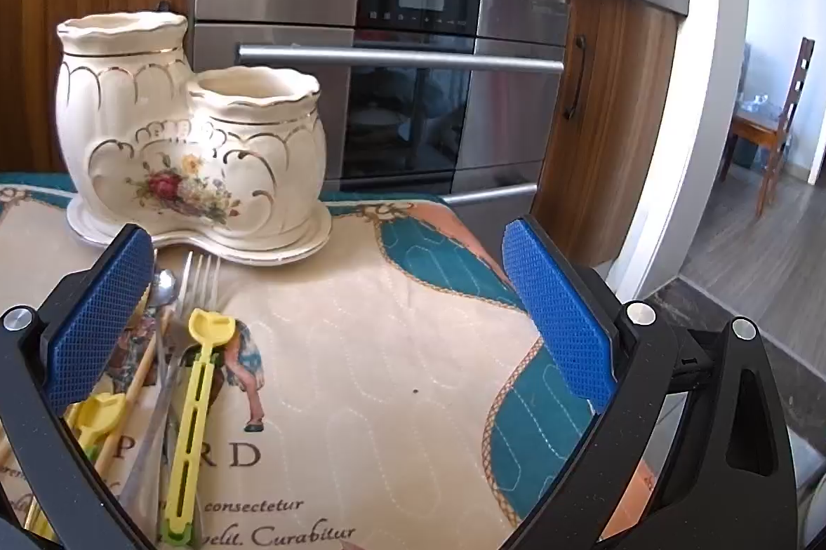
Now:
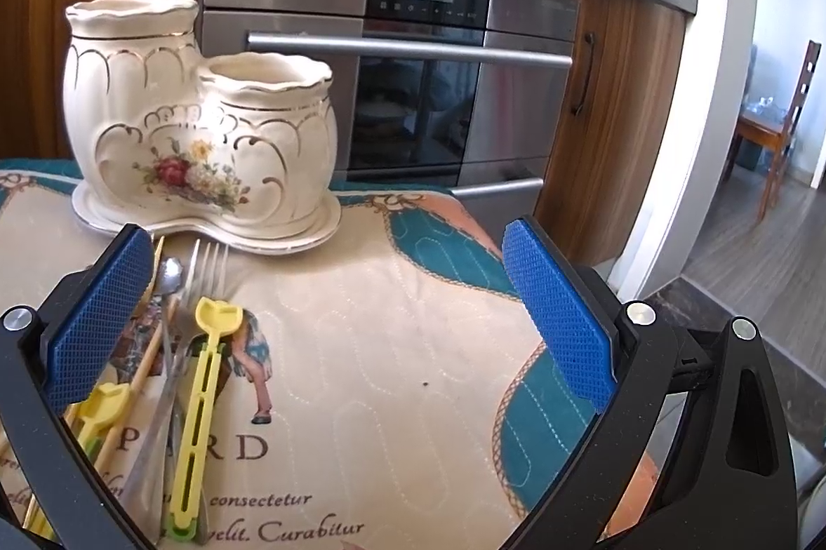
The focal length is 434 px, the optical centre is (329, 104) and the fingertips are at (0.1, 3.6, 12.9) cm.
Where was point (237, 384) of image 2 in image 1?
[230, 393]
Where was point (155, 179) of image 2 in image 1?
[147, 193]
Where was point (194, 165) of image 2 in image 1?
[185, 179]
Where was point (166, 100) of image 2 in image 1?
[157, 116]
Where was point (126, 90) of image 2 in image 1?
[117, 106]
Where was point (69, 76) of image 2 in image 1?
[62, 93]
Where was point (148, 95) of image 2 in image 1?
[139, 110]
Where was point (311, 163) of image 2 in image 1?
[300, 175]
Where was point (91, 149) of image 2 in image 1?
[84, 164]
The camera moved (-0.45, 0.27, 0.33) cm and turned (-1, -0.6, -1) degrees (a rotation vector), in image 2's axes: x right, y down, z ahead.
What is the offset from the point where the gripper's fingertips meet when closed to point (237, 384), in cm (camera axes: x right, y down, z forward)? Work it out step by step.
Same point in image 1: (230, 393)
Lens distortion: too large to triangulate
Depth by eye ≈ 16.4 cm
Right of the camera ≈ -4.2 cm
Down from the camera ≈ 12.7 cm
Offset = (right, down, depth) - fingertips = (-4.2, 12.7, 16.4) - (0.1, 3.6, 12.9) = (-4.3, 9.1, 3.5) cm
Between the fingers? no
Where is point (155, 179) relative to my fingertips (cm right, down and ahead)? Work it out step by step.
Same point in image 1: (147, 193)
Lens distortion: small
With the camera's turn undone = (147, 193) rotated by (1, 0.6, 1) degrees = (151, 182)
Parallax in x = 151 - 155 = -4 px, too small to triangulate
Depth by eye ≈ 23.3 cm
Right of the camera ≈ -10.0 cm
Down from the camera ≈ 4.4 cm
Offset = (right, down, depth) - fingertips = (-10.0, 4.4, 23.3) - (0.1, 3.6, 12.9) = (-10.1, 0.8, 10.4) cm
Between the fingers? no
